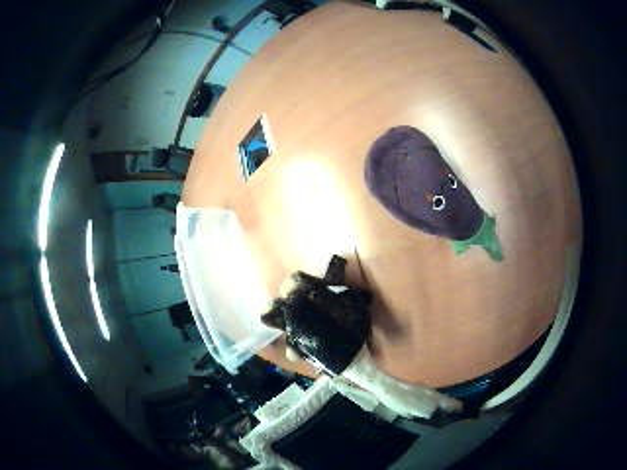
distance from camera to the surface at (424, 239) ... 164 mm
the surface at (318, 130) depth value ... 242 mm
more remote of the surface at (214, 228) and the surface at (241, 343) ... the surface at (214, 228)
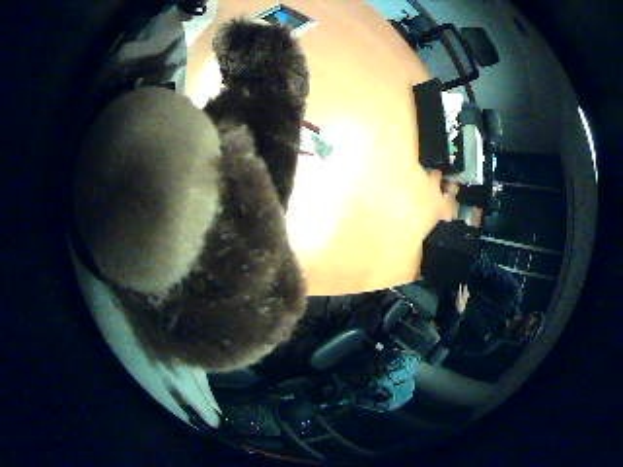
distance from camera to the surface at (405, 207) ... 532 mm
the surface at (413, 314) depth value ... 1480 mm
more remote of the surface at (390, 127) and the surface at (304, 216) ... the surface at (390, 127)
